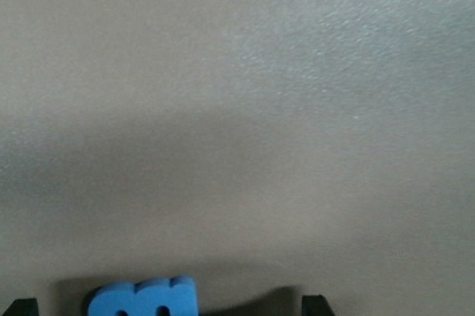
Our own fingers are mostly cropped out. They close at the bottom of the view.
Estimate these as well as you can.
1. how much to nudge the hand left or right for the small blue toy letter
left 0.9 centimeters
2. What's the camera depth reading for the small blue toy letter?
15.0 centimeters
